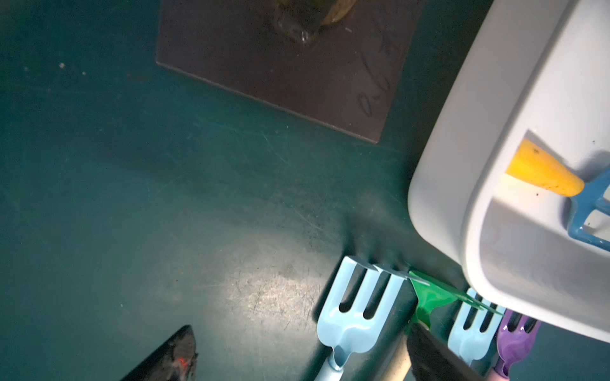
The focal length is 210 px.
The gripper must shift which way to line up with the brown base plate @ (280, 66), left or right?
Left.
Compute the depth of the brown base plate in camera coordinates.
13.0 centimeters.
How far up or down in the gripper frame must the TCP shift to be aligned with the brown base plate?
9.8 centimeters up.
